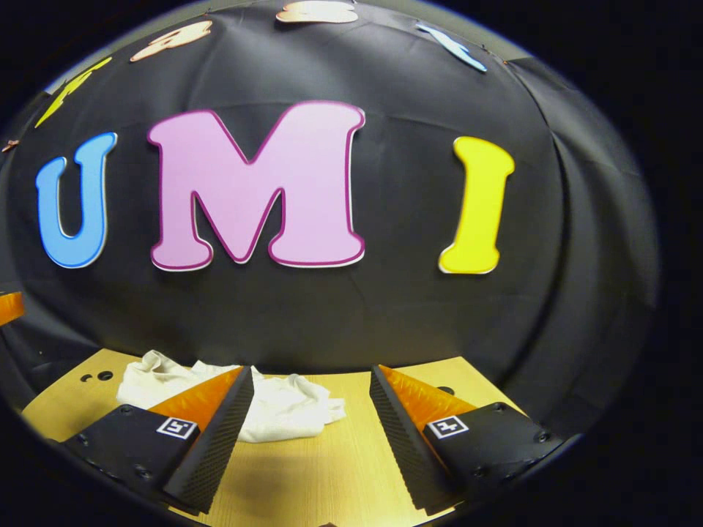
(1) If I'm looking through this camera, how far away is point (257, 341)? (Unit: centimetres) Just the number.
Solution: 40.5
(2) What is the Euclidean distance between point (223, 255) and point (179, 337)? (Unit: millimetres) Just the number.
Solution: 252
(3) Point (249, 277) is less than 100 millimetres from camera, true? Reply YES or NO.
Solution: NO
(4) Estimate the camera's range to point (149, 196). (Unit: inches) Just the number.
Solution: 10.3
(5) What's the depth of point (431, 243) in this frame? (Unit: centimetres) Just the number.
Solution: 40.1
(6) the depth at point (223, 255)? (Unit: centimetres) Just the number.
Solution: 31.7
